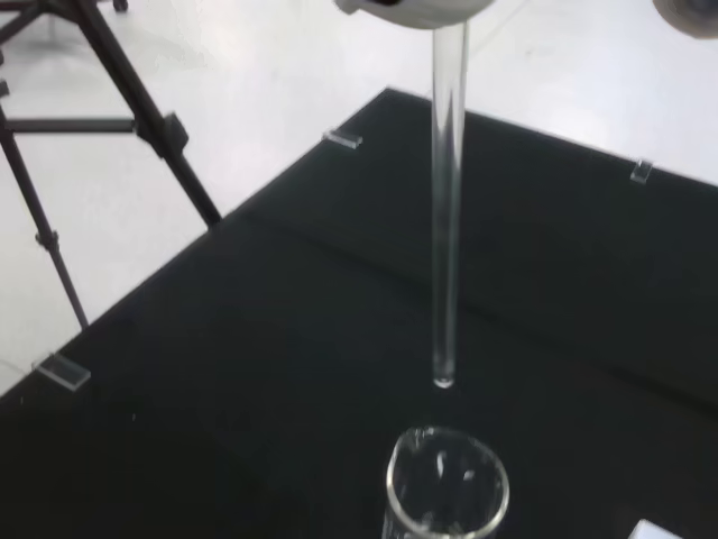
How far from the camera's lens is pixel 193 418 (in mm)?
515

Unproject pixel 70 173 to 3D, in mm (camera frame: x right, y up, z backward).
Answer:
(-862, 286, -2041)

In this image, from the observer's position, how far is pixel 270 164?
2.065 m

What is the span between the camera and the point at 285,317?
1.962 ft

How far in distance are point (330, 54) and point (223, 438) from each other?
7.725 ft

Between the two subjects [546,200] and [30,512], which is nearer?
[30,512]

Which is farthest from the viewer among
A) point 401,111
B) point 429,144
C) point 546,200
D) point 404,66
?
point 404,66

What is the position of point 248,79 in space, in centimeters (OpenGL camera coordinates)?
(-40.9, 68.9, -247.7)

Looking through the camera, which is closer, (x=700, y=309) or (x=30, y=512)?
(x=30, y=512)

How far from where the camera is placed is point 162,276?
0.629 m

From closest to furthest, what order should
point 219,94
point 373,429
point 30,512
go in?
point 30,512, point 373,429, point 219,94

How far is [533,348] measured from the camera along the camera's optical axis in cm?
58.3

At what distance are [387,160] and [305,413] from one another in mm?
369

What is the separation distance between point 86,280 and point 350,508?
1.417 metres

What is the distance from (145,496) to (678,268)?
521 mm

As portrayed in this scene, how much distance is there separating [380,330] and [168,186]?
61.46 inches

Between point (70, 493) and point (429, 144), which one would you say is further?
point (429, 144)

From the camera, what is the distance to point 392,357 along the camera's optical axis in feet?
1.866

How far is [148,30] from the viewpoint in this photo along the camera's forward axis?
2744 millimetres

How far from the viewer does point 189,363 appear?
555 millimetres

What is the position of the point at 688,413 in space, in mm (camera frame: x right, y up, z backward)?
(254, -112, -540)

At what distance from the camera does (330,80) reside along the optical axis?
2494mm

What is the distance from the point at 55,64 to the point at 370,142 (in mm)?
2164
